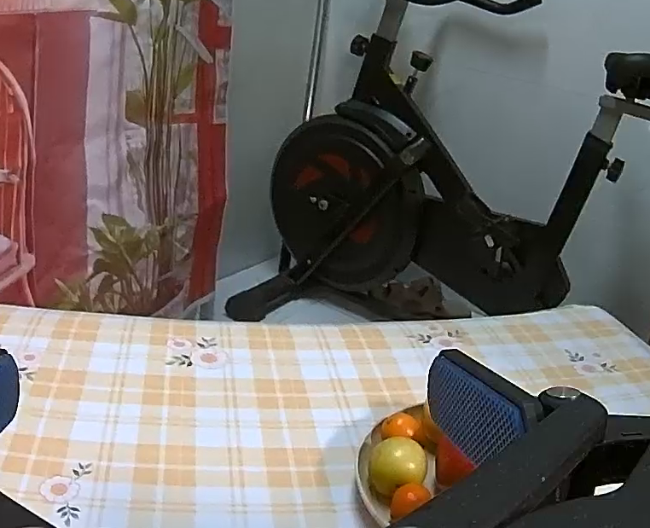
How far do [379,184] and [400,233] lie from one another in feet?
0.441

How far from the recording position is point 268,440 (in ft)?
1.720

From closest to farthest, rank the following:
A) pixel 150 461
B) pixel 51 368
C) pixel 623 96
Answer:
pixel 150 461 < pixel 51 368 < pixel 623 96

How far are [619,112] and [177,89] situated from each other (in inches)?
35.02

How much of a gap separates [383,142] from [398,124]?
5.7 centimetres

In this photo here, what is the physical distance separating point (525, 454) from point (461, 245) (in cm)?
144.9

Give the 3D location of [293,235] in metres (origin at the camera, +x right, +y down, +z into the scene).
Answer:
(-0.087, -0.078, 1.778)

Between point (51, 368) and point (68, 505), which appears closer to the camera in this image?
point (68, 505)

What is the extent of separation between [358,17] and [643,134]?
89.6 centimetres

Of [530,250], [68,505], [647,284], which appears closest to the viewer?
[68,505]

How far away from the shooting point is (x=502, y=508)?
0.070 m

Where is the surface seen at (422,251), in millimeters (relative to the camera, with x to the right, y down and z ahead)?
(247, -30, 1599)

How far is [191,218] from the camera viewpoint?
47.11 inches

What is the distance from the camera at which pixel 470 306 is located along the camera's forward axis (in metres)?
1.680

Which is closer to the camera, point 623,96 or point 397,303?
point 623,96

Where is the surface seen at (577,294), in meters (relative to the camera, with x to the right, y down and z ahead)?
(0.679, 0.092, 1.618)

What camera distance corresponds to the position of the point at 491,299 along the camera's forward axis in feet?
4.872

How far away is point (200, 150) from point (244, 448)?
773mm

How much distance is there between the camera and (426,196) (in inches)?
61.57

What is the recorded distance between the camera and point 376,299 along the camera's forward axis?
1.761 metres

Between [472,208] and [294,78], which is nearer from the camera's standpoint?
[472,208]

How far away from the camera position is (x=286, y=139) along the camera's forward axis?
1.858 meters

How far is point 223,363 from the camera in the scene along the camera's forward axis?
24.58 inches
